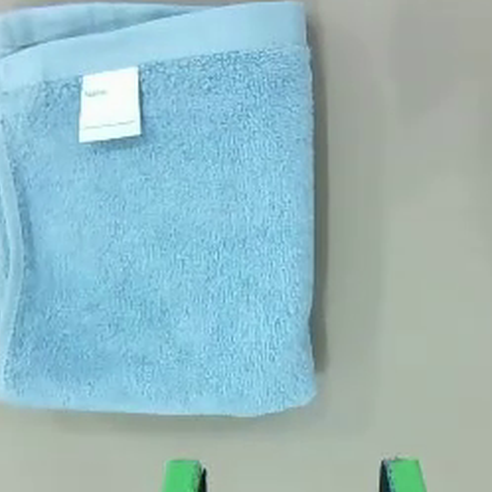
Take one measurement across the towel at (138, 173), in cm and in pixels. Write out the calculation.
True size ≈ 19.4 cm
Opposite edges: (136, 4), (141, 411)
Size in the image = √((141 − 136)² + (411 − 4)²) = 407 px
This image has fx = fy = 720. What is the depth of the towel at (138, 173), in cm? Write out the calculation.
Distance from the camera = focal length × true size / size in the image = 720 × 19.4 / 407 = 34.3 cm
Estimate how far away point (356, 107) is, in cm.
30.3
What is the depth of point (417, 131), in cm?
29.9
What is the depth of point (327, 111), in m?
0.307
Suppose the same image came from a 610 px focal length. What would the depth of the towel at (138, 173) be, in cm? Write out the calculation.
Distance from the camera = focal length × true size / size in the image = 610 × 19.4 / 407 = 29.1 cm
